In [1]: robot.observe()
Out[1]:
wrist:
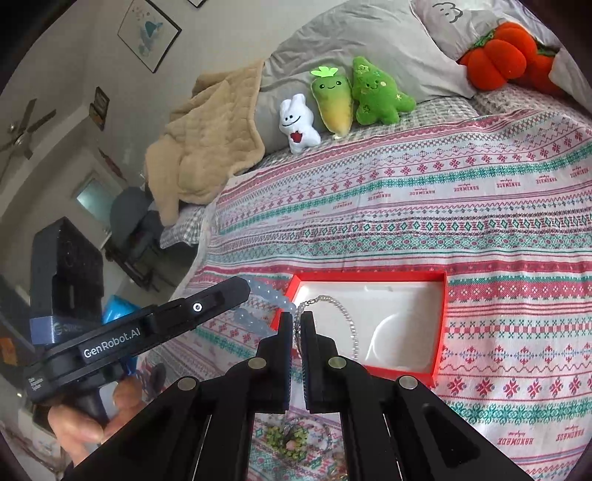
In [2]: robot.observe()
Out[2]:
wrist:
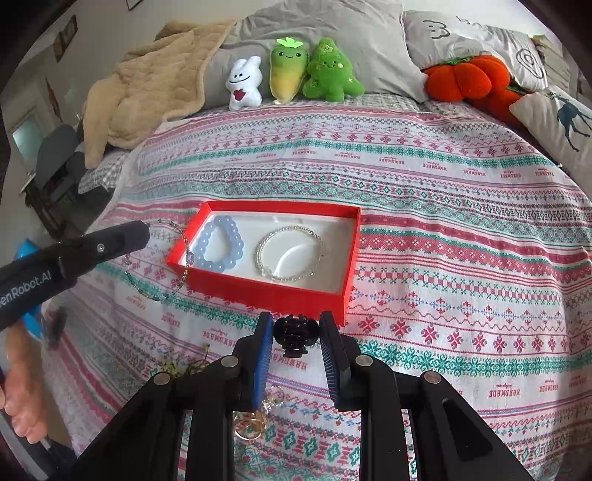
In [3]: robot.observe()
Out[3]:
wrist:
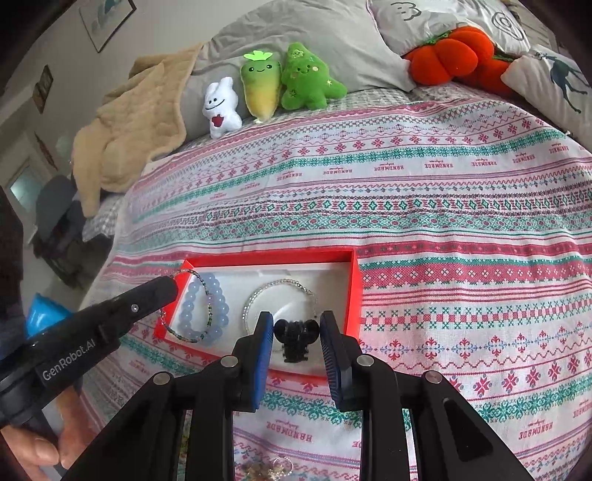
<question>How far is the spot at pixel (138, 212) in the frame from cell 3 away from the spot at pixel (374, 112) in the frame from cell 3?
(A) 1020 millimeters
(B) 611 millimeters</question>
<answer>B</answer>
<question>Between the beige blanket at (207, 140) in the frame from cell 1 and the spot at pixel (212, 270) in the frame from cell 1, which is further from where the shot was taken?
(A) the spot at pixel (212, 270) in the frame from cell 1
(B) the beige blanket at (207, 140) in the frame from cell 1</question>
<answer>B</answer>
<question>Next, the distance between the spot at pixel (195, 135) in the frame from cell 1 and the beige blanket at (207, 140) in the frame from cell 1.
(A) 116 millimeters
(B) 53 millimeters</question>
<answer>A</answer>
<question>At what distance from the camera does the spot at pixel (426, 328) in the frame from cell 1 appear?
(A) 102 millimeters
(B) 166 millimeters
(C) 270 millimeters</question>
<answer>B</answer>
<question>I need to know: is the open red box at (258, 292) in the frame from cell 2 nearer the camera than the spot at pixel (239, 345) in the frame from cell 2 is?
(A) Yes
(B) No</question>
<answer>B</answer>
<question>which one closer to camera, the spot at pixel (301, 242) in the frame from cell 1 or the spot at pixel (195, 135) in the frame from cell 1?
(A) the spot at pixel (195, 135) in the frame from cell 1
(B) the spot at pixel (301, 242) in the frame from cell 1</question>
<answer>B</answer>
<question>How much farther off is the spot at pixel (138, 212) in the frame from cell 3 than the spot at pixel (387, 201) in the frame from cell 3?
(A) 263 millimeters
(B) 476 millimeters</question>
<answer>A</answer>
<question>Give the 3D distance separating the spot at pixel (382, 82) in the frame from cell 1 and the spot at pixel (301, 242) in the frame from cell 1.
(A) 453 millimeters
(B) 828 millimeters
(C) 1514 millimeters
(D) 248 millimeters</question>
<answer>A</answer>
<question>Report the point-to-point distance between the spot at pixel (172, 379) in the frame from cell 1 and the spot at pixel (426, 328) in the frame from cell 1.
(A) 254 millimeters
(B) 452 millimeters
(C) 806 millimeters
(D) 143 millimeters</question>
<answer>B</answer>
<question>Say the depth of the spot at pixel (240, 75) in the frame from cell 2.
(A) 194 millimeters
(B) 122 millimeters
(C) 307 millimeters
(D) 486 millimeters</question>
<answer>D</answer>
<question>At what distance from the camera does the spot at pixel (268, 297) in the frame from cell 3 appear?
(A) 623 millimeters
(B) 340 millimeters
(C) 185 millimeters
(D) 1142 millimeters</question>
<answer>C</answer>
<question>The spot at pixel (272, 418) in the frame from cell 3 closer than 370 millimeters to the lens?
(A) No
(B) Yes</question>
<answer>B</answer>
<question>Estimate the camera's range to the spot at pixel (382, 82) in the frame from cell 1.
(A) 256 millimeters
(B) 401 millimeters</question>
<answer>B</answer>
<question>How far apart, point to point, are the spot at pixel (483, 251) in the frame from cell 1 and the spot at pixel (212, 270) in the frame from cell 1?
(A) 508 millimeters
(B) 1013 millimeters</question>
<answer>A</answer>
